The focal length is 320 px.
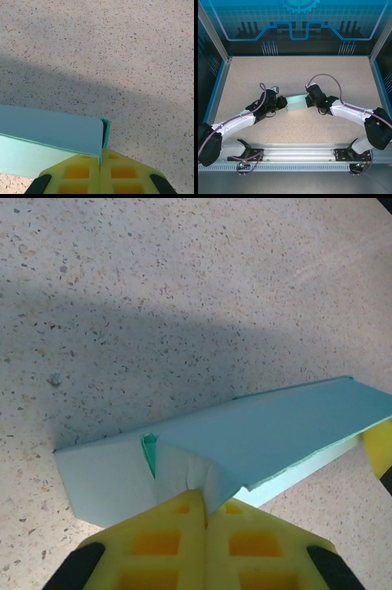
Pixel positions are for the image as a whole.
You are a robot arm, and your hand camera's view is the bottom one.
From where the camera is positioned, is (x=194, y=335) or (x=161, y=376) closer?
(x=161, y=376)

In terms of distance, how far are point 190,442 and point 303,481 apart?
253mm

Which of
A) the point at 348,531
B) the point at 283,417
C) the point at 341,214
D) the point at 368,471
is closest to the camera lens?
the point at 283,417

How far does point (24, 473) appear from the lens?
0.553 feet

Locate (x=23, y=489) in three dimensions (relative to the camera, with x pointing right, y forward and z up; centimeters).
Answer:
(-9.1, 16.7, -5.0)

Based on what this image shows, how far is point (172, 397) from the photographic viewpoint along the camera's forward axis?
0.772ft

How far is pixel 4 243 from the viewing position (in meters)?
0.180

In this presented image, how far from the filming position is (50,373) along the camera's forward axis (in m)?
0.185

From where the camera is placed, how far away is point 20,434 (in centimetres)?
17.0

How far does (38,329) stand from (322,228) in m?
0.412

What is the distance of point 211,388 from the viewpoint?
0.260 meters

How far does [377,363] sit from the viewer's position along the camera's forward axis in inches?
18.84

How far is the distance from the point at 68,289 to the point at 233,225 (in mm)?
191

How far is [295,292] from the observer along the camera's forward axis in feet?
1.192

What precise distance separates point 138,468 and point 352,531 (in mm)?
340

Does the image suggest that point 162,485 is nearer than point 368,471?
Yes

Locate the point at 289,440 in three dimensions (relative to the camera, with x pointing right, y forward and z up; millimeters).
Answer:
(33, 112, -16)
